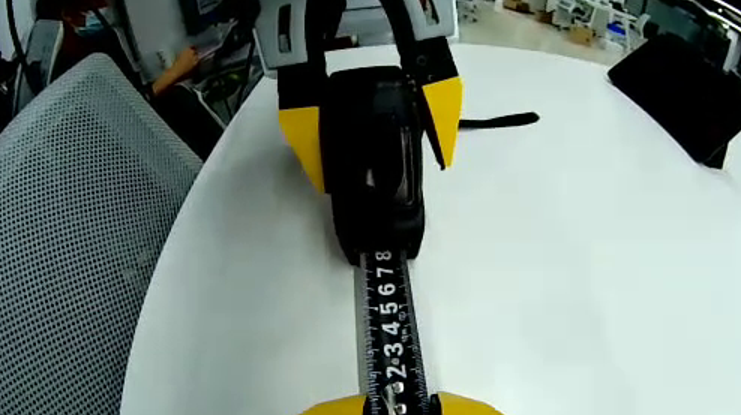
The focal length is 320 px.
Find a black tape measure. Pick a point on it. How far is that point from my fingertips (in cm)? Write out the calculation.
Where the fingertips would meet: at (411, 383), depth ≈ 12.5 cm
Black tape measure: at (393, 354), depth ≈ 12.9 cm
Ahead = object depth - fingertip depth = 12.9 - 12.5 = 0.4 cm
Right of the fingertips ≈ -0.8 cm
Down from the fingertips ≈ -1.3 cm
Straight-line distance = sqrt(ahead^2 + right^2 + down^2) = sqrt(0.4^2 + (-0.8)^2 + (-1.3)^2) = 1.6 cm
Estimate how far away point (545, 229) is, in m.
0.189
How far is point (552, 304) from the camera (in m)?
0.157
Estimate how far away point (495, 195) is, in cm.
21.0
